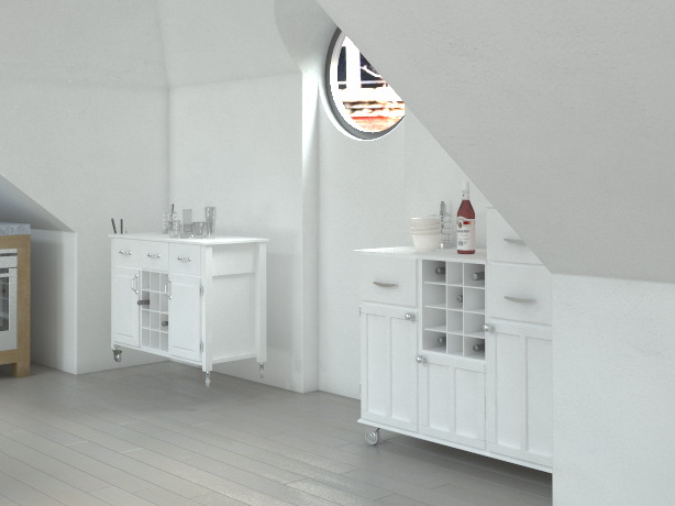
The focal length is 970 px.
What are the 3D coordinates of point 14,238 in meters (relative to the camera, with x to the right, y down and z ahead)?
(-2.03, -0.09, 6.08)

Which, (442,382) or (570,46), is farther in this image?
(442,382)

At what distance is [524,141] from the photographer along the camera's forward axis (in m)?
2.94

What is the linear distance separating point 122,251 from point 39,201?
2.09 feet

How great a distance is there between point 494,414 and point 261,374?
1.83 metres

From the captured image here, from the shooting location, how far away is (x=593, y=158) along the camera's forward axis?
2.86 meters

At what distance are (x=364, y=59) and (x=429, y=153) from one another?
1499 inches

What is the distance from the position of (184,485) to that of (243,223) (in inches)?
91.3

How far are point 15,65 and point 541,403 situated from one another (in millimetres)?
3724

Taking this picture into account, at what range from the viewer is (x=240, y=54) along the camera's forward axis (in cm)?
581

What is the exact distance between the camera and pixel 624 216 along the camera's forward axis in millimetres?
3066

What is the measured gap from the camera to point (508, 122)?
289 centimetres

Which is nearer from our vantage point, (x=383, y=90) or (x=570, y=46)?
(x=570, y=46)

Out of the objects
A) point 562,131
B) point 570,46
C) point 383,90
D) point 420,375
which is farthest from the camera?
point 383,90

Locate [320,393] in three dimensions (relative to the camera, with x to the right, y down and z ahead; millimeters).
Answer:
(-102, 812, 5786)

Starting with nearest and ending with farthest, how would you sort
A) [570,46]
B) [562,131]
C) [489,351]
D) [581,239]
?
[570,46]
[562,131]
[581,239]
[489,351]

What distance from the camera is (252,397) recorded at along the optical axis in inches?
223

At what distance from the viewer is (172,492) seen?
157 inches

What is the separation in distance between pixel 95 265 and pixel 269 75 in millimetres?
1715

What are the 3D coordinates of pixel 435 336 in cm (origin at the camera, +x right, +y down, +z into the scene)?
(44, 37, 447)

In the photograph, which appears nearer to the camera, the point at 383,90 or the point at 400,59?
the point at 400,59

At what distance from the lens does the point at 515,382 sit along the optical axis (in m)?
4.06

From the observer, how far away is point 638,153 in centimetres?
274
